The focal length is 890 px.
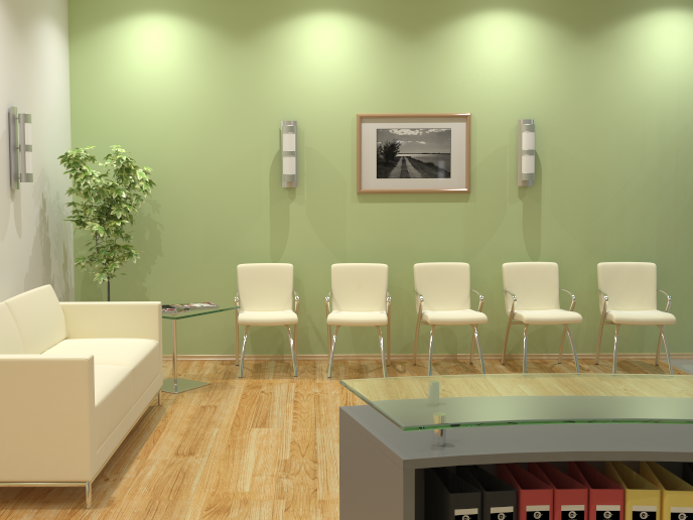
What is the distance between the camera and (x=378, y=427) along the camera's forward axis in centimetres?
180

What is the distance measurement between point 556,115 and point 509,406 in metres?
6.52

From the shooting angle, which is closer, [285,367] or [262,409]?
[262,409]

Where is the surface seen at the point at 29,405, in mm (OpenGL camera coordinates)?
(-1521, -699, -4236)

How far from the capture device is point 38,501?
440 centimetres

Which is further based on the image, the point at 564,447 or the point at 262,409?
the point at 262,409

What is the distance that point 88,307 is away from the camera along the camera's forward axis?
243 inches

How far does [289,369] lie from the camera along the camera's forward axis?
24.9 feet

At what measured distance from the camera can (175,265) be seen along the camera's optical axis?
787 cm

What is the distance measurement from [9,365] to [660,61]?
6102 millimetres

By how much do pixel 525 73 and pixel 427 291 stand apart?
6.86 ft

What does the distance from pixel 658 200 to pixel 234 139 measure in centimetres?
376

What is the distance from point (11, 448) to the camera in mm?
4251

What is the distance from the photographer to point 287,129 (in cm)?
767

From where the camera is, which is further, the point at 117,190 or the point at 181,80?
the point at 181,80

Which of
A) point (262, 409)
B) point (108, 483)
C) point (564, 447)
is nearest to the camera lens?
point (564, 447)

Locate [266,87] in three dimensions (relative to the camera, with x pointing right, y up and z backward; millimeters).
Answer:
(-702, 1512, -7768)

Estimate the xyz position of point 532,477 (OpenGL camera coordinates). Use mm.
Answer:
(364, -426, -1780)

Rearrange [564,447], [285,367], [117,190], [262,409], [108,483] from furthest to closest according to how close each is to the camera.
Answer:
[285,367]
[117,190]
[262,409]
[108,483]
[564,447]

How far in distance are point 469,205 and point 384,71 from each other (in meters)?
1.39

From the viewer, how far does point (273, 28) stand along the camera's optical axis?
7.73 meters

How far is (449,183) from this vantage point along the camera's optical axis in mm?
7897

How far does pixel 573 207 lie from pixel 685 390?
6.26 meters
